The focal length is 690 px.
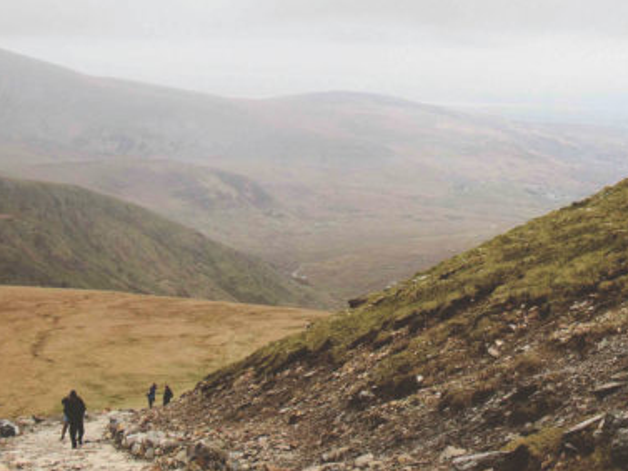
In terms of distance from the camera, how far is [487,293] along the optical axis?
38236 mm

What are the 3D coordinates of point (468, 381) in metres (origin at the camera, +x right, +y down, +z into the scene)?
(6.38, 5.81, 27.08)

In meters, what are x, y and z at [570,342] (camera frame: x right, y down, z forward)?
(10.15, 4.16, 25.74)

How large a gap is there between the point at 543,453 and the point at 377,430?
1041 cm

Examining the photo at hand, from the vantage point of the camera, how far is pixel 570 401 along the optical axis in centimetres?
2097

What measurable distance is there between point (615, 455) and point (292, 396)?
24.4 m

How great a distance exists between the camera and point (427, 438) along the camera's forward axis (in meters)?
24.2

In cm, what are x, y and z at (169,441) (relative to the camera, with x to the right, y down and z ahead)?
(-709, 1079, 3901)

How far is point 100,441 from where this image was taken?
161 ft

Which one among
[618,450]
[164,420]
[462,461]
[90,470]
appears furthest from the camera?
[164,420]

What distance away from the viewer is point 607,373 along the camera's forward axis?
71.4 ft

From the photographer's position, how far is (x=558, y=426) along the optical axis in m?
19.2

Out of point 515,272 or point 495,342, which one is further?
point 515,272

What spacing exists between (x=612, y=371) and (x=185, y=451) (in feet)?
71.1

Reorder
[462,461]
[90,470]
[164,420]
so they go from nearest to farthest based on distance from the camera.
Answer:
[462,461]
[90,470]
[164,420]

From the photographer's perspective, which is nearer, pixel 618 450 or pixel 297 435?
pixel 618 450

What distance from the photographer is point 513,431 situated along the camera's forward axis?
21.1 m

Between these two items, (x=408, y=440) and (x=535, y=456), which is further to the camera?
(x=408, y=440)

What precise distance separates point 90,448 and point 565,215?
38542mm

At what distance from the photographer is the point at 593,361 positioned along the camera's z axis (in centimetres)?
2317

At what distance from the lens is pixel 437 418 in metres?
25.4

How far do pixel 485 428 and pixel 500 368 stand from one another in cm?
433

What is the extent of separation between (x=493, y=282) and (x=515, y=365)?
14278mm
